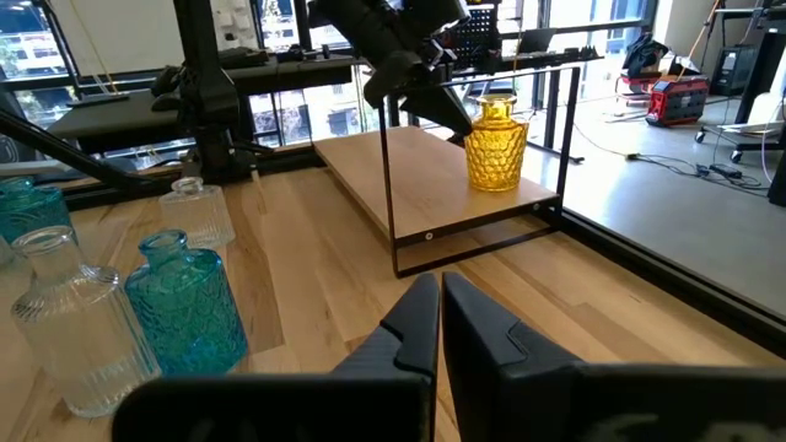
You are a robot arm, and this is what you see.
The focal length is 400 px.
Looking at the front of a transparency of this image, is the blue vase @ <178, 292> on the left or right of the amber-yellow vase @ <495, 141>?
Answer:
left
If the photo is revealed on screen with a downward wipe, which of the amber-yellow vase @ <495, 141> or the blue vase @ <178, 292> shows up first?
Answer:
the amber-yellow vase
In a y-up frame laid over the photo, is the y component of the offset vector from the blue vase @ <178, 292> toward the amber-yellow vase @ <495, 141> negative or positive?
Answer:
positive
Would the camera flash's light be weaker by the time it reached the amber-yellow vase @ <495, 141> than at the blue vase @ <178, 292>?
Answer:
yes
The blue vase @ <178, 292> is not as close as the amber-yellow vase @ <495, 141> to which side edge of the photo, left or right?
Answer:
right
